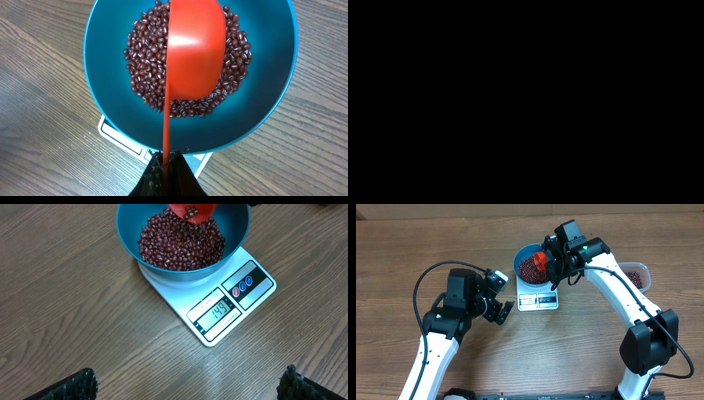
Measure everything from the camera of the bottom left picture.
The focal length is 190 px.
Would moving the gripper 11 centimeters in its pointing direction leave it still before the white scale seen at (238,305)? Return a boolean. True
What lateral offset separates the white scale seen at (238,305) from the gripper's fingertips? Right by 7.3 centimeters
